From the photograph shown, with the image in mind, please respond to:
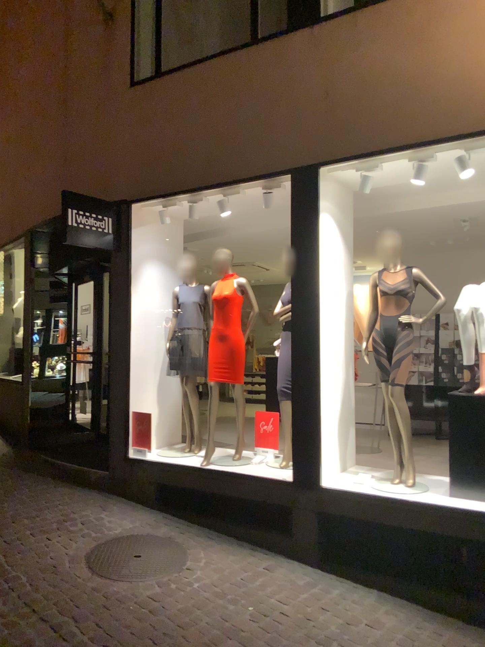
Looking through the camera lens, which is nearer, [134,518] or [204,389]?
[134,518]

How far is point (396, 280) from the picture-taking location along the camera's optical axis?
402 centimetres

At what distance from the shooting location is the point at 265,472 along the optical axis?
420 centimetres

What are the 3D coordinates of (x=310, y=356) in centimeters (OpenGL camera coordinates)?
(53, -31, -413)

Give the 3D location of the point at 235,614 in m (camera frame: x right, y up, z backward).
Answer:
(-0.04, -1.74, -3.14)

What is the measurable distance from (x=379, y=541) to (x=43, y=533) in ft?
7.93

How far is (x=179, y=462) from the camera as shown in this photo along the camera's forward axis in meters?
4.59

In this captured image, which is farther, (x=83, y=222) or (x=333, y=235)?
(x=83, y=222)

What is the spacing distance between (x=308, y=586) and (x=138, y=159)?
3.78 m

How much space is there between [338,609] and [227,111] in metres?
3.77

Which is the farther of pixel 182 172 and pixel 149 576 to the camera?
pixel 182 172

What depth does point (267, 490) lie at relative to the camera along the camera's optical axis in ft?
13.6

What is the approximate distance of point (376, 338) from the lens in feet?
13.3

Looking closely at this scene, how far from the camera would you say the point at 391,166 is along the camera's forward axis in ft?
12.9

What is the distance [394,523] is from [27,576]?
7.84 ft

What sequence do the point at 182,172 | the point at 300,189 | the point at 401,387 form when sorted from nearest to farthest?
1. the point at 401,387
2. the point at 300,189
3. the point at 182,172

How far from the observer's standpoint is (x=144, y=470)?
478 cm

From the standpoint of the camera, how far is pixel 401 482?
3.90 metres

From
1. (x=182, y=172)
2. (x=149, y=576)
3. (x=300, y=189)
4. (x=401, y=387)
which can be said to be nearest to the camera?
(x=149, y=576)

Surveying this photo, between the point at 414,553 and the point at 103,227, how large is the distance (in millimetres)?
3647

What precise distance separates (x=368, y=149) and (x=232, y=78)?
1421mm

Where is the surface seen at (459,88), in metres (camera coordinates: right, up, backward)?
(1.42, 1.48, -3.48)

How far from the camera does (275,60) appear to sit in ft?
13.9
